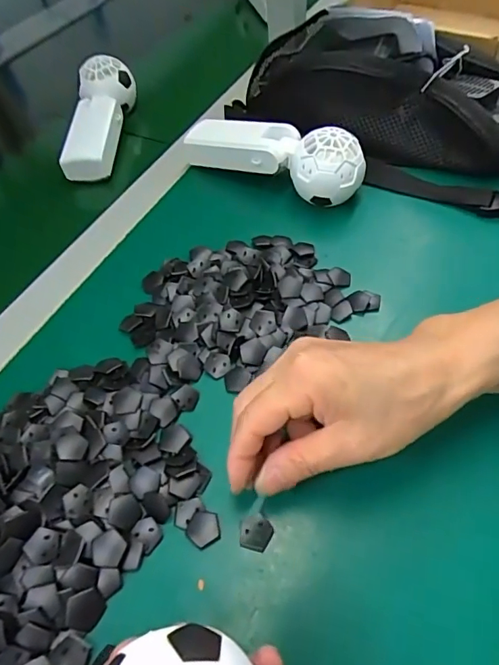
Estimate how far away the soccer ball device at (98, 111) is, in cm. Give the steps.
Edges: (114, 56), (85, 182)
Real size ≈ 13.6 cm
Size in the image = sqrt((114 - 85)^2 + (182 - 56)^2) = 129 px
Focal length ≈ 460 px
Distance from the camera = focal length * real size / size in the image = 460 * 13.6 / 129 = 48.5 cm
